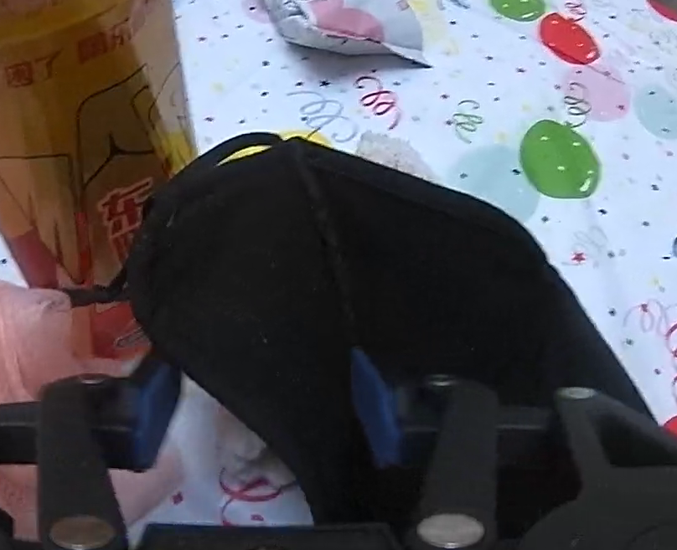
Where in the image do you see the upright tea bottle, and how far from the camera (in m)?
(40,39), 0.102 m

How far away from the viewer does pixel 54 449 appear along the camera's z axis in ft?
0.250

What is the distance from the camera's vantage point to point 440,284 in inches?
6.34

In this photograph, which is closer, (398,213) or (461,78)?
(398,213)

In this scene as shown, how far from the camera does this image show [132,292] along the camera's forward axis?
13.0 cm

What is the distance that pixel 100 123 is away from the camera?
0.411ft

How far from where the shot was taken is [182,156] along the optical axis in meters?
0.156

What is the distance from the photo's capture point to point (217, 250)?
0.466 feet

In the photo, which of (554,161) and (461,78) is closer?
(554,161)

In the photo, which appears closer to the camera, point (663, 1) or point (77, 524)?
point (77, 524)

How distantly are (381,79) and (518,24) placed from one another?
101 mm

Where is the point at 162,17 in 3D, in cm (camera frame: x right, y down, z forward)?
(-3.9, -5.8, 12.9)

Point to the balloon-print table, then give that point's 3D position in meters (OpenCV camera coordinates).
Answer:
[576, 39], at (0.141, -0.132, 0.326)

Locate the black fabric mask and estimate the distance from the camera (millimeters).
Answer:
(350, 274), 159 millimeters

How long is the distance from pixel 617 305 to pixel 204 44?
0.762 ft

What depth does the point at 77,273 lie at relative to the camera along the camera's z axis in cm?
15.6

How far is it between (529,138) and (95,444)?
24.9 cm

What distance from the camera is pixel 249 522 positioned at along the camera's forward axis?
0.180m

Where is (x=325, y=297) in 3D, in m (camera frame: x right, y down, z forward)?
(-0.003, 0.006, 0.155)

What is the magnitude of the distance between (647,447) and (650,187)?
0.222 m
